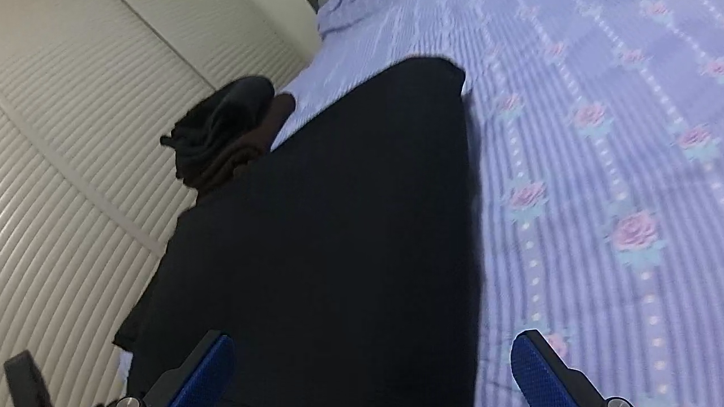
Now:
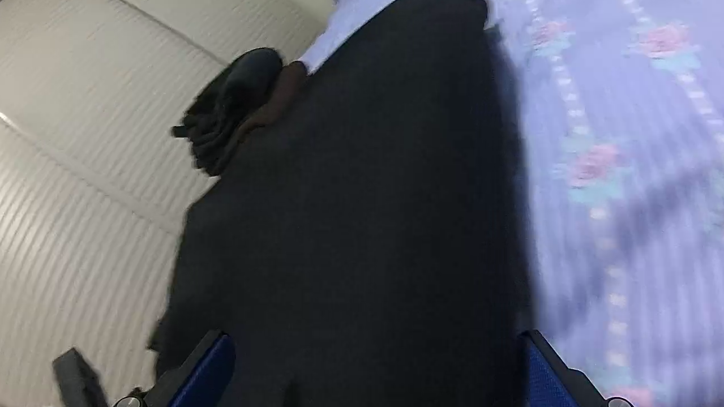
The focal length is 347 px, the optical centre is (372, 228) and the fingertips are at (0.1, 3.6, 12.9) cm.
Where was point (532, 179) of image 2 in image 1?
[484, 205]
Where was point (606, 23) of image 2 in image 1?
[552, 99]
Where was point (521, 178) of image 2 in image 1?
[476, 204]
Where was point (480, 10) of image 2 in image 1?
[460, 80]
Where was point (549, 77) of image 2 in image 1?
[504, 136]
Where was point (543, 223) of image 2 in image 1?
[489, 232]
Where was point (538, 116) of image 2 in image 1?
[492, 163]
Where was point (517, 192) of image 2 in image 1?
[473, 214]
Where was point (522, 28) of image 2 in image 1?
[490, 96]
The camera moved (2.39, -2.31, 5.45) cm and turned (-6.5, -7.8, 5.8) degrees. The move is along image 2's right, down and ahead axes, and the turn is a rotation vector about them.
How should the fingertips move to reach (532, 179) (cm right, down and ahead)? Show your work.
Same point in image 1: (484, 205)
Lens distortion: small
With the camera's turn undone = (484, 205) rotated by (6.5, 7.8, -5.8) degrees = (536, 148)
Parallax in y = 148 − 179 = -31 px
Pixels from centre = 148 − 228 = -80 px
Depth = (focal length × move down − pixels from centre × move ahead) ÷ parallax = (347 × (-2.31) − (-80) × 5.45) ÷ (-31) = (-801.57 − (-436)) ÷ (-31) = -365.57 ÷ (-31) = 11.8 cm
Right of the camera ≈ 5.9 cm
Down from the camera ≈ -1.8 cm
Offset = (right, down, depth) − fingertips = (5.9, -1.8, 11.8) − (0.1, 3.6, 12.9) = (5.8, -5.4, -1.1) cm
Between the fingers? no
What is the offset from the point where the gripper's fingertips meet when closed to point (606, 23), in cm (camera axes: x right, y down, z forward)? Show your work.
Same point in image 1: (552, 99)
Lens distortion: too large to triangulate
Estimated depth ≈ 11.4 cm
Right of the camera ≈ 11.1 cm
Down from the camera ≈ -9.7 cm
Offset = (right, down, depth) − fingertips = (11.1, -9.7, 11.4) − (0.1, 3.6, 12.9) = (11.0, -13.3, -1.5) cm
Between the fingers? no
